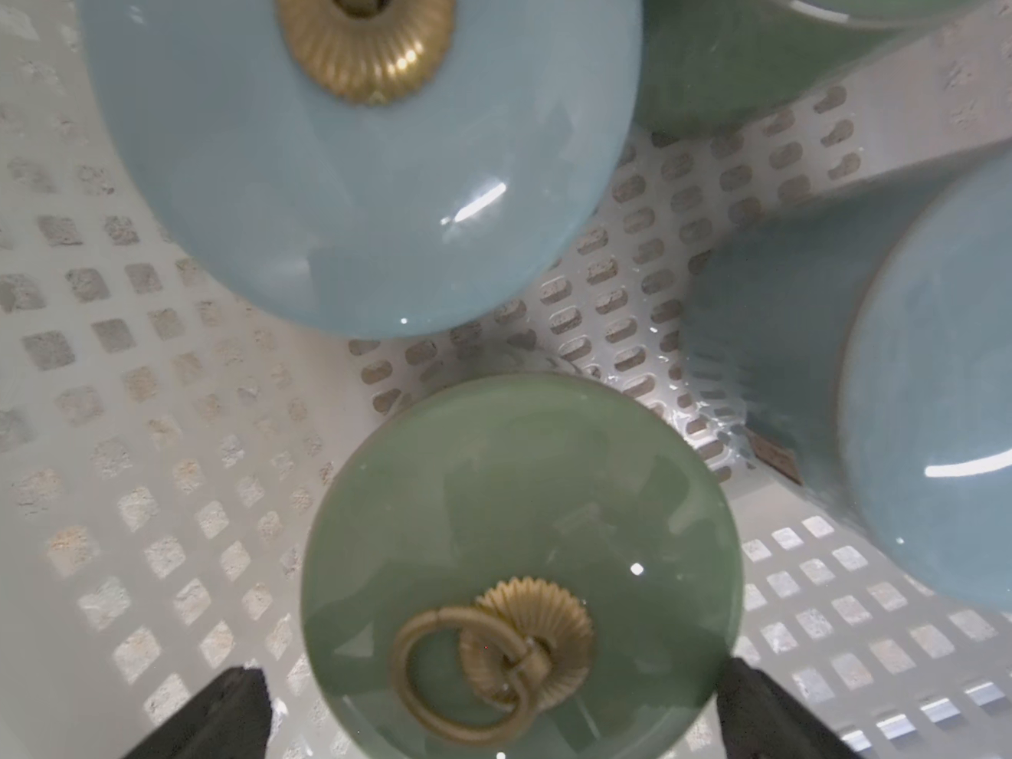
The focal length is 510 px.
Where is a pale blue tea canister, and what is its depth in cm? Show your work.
Pixel: (977, 336)
Edge pixels: (969, 153), (969, 600)
Size in the image = 600 - 153 = 447 px
Physical size ≈ 7.2 cm
Depth = focal length * physical size / size in the image = 510 * 7.2 / 447 = 8.2 cm
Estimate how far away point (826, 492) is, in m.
0.105
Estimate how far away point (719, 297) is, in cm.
14.2
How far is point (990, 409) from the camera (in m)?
0.084
